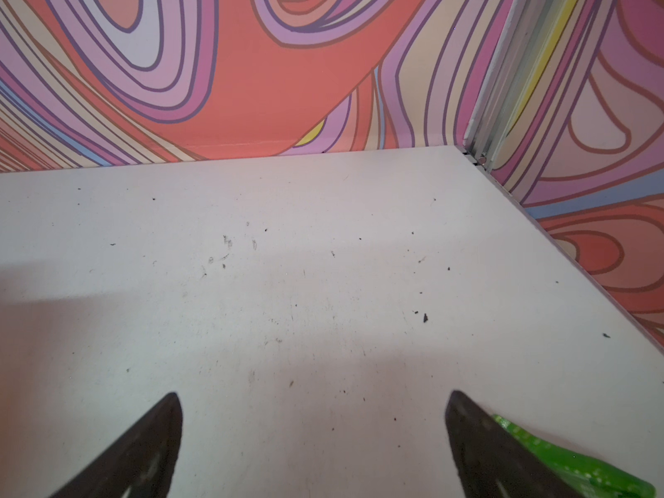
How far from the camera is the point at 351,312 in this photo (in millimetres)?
213

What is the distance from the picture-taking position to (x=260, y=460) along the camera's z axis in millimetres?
147

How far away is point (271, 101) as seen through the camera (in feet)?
1.20

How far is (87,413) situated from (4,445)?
0.04 metres

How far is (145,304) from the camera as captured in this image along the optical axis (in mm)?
207

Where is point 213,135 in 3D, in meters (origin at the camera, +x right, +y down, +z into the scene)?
(-0.168, -0.150, 0.381)

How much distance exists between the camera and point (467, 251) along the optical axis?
26.5cm

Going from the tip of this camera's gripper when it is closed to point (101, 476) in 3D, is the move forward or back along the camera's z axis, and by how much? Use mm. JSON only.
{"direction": "back", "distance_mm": 36}

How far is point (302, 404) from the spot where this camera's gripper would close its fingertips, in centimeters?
8.3

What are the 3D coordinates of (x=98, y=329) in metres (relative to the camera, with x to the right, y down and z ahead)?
(-0.171, 0.055, 0.190)

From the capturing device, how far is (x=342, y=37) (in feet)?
1.11

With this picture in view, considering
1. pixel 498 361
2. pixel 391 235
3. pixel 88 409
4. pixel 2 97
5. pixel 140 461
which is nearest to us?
pixel 140 461

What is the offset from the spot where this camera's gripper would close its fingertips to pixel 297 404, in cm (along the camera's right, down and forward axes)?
(-1.3, 3.8, 7.3)

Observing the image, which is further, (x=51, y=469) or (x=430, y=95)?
(x=430, y=95)

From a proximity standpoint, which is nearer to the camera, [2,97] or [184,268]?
[184,268]

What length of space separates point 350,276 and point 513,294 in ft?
0.42

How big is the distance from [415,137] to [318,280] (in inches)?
12.02

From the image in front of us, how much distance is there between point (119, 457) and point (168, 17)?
1.298 feet

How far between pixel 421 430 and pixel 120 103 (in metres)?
0.46

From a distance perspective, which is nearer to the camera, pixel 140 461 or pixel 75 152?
pixel 140 461

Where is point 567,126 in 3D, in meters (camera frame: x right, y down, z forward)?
(0.255, -0.126, 0.327)

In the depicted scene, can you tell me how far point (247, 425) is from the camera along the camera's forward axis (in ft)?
0.52

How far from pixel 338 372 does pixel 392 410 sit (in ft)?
0.12

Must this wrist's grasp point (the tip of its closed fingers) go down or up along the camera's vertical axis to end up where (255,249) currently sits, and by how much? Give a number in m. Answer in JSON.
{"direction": "up", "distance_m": 0.050}

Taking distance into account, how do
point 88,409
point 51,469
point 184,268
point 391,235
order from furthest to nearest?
point 391,235 → point 184,268 → point 88,409 → point 51,469

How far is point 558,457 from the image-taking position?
0.476ft

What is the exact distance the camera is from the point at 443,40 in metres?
0.36
